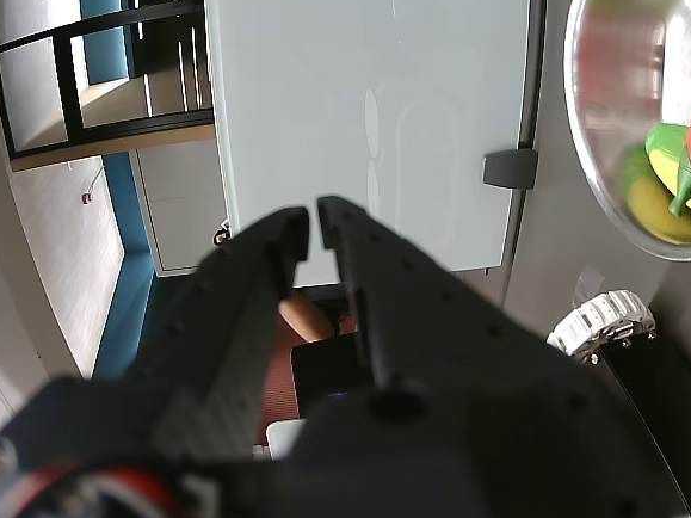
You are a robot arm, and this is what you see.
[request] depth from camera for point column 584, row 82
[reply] 0.339 metres.
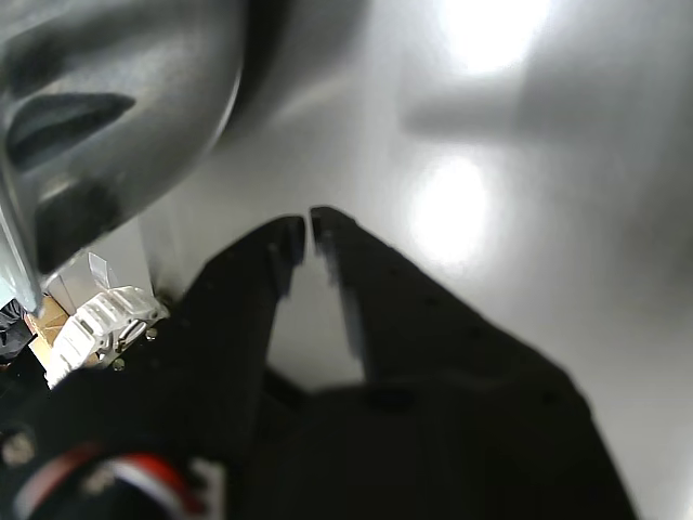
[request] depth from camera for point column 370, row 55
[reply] 0.129 metres.
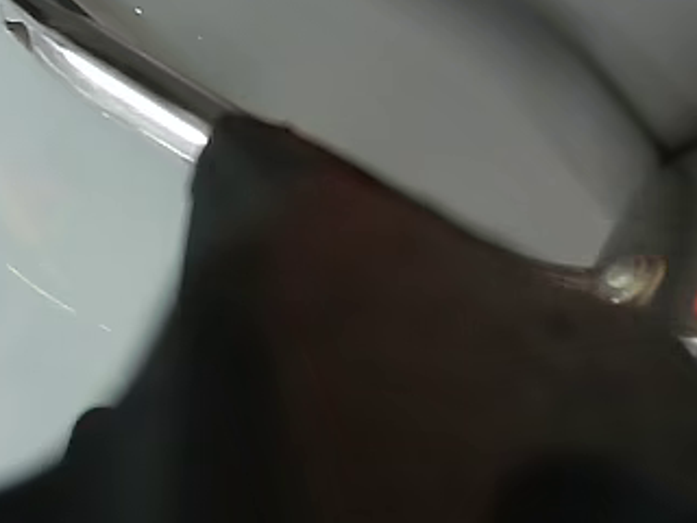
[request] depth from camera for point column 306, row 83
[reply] 0.452 metres.
